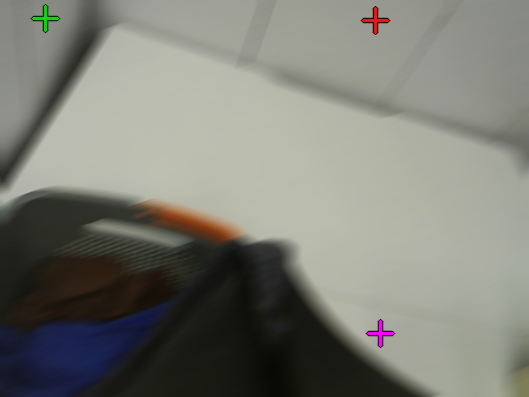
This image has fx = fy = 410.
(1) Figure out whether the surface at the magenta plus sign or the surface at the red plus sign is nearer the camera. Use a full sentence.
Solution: Out of the surface at the red plus sign and the surface at the magenta plus sign, closest to the camera is the surface at the magenta plus sign.
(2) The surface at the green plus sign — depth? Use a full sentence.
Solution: The surface at the green plus sign has a depth from the camera of 0.694 metres.
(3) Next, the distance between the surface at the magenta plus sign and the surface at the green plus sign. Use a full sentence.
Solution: Between the surface at the magenta plus sign and the surface at the green plus sign, the distance is 0.772 metres.
